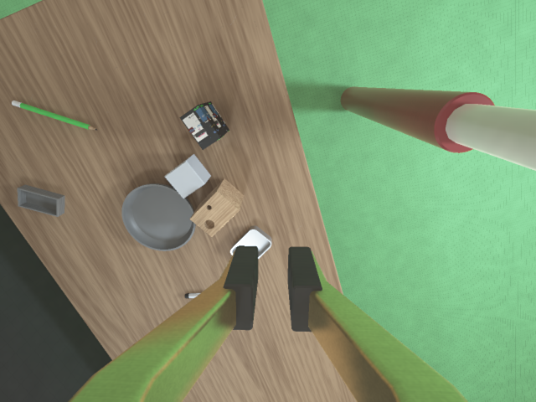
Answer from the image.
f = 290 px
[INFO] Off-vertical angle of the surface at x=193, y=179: 89°
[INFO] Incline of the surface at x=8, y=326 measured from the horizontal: 90°
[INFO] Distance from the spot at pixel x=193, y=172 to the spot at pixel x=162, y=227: 152 mm
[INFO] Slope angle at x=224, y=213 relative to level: 0°
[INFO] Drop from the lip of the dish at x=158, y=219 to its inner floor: 17 mm
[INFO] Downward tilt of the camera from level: 68°
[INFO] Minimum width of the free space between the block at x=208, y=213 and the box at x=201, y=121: 67 mm
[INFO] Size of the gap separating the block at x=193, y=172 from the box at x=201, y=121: 43 mm
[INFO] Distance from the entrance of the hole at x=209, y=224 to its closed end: 9 mm
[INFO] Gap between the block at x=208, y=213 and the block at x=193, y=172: 19 mm
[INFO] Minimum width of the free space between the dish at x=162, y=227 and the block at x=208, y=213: 8 mm
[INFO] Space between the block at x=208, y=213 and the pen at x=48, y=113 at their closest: 204 mm
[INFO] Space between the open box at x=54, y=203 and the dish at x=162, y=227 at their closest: 115 mm
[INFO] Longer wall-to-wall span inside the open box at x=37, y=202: 66 mm
